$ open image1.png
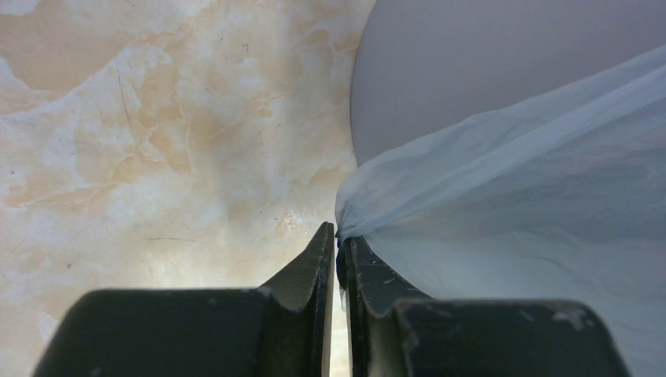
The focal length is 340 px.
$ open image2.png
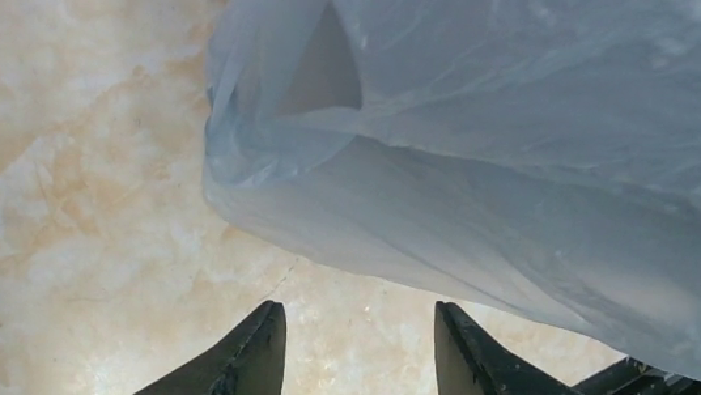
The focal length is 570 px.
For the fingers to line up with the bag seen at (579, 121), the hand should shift 3.5 cm to the right.
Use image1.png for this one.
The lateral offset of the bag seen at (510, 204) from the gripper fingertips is 9.3 cm to the right.
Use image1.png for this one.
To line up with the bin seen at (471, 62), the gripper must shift right.
